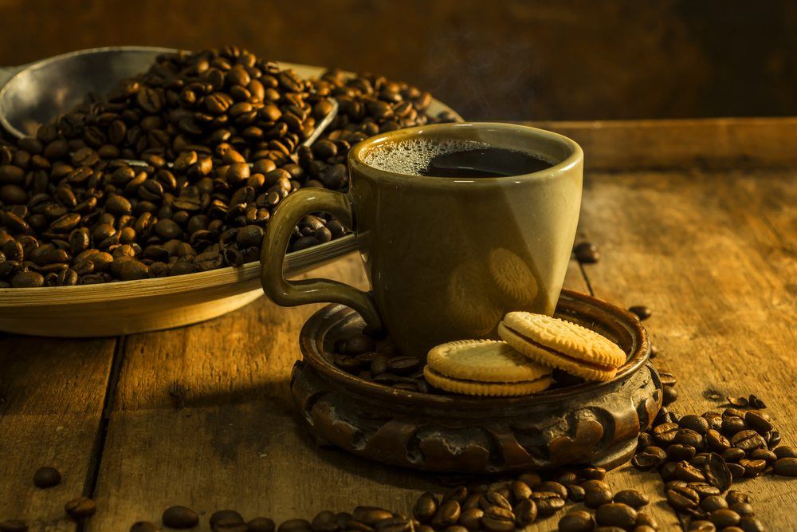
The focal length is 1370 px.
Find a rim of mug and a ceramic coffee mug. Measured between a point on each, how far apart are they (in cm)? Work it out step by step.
Rim of mug: pixel (480, 181), depth ≈ 46.6 cm
Ceramic coffee mug: pixel (442, 238), depth ≈ 47.3 cm
Difference across the image ≈ 2.3 cm
Depth difference = 47.3 - 46.6 = 0.7 cm
Total distance = √(difference across the image² + depth difference²) = √(2.3² + 0.7²) = 2.4 cm
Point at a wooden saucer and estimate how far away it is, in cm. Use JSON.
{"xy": [476, 418], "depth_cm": 46.1}
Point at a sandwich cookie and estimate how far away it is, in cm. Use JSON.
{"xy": [562, 345], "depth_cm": 44.7}
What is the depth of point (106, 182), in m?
0.59
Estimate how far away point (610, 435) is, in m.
0.47
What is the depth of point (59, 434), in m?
0.51
